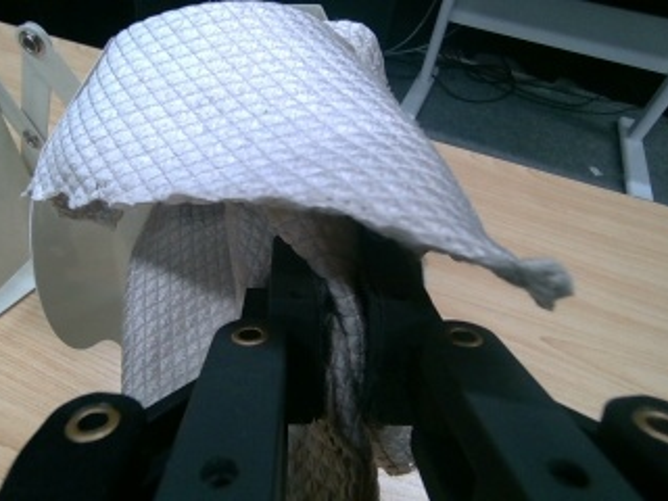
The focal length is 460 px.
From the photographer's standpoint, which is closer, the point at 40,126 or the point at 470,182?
the point at 40,126

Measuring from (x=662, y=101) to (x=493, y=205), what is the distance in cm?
153.1

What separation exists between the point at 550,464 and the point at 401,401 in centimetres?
3.1

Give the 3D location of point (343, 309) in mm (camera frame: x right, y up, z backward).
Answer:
(2, -11, -84)

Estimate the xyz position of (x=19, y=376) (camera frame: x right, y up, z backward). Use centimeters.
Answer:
(-16.8, -6.8, -22.7)

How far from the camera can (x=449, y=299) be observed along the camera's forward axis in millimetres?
300

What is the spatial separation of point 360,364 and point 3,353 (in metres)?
0.243

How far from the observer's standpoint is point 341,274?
0.086 meters

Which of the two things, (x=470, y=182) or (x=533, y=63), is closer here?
(x=470, y=182)

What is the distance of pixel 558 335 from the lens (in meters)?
0.293

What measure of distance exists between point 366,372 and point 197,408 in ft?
0.113

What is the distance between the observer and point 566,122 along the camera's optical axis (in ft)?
5.570

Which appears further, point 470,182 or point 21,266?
point 470,182

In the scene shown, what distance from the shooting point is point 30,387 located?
0.225 meters

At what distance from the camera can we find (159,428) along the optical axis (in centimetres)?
6.3

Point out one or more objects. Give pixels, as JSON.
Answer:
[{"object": "white quilted cloth", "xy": [257, 126]}]

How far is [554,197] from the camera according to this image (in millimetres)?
382

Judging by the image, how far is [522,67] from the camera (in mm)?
1895
